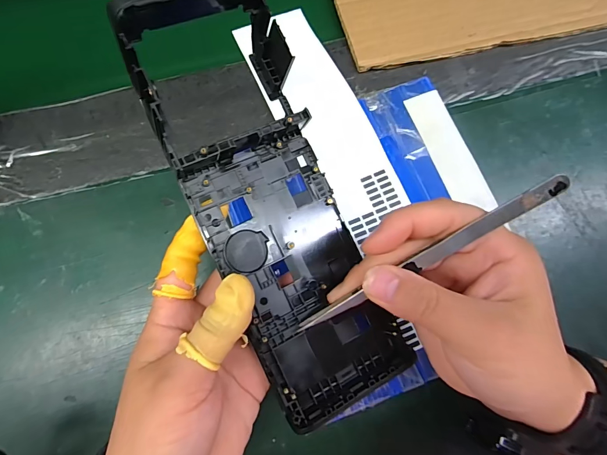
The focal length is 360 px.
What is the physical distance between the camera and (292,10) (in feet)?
1.03

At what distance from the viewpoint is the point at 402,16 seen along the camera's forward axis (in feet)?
0.99

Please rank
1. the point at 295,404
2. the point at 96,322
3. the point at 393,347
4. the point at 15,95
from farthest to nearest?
1. the point at 15,95
2. the point at 96,322
3. the point at 393,347
4. the point at 295,404

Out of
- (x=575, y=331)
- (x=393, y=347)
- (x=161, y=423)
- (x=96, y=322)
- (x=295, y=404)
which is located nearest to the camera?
(x=161, y=423)

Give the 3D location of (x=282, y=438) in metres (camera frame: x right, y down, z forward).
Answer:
(-0.015, 0.141, 0.246)

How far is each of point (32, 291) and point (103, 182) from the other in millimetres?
93

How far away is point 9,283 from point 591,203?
0.45 m

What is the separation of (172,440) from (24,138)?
25.9 centimetres

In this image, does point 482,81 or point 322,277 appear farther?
point 482,81

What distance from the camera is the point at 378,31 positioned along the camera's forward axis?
0.977ft

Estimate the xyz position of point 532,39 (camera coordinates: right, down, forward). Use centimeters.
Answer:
(19.1, -15.8, 31.1)

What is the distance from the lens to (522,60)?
0.31 metres

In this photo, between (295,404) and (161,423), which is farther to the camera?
(295,404)

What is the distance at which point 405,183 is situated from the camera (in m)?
0.28

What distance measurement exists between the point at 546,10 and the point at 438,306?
0.32 metres

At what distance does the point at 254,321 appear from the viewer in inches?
7.07

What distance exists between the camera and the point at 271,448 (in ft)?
0.80

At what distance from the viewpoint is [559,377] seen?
16.5 centimetres

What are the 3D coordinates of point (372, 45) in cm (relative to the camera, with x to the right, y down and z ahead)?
(5.6, -15.1, 29.4)

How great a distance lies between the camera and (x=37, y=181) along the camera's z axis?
0.846 feet

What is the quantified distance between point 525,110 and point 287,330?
27.0cm

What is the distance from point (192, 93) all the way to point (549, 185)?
247 millimetres

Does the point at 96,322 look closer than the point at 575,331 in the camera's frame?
Yes
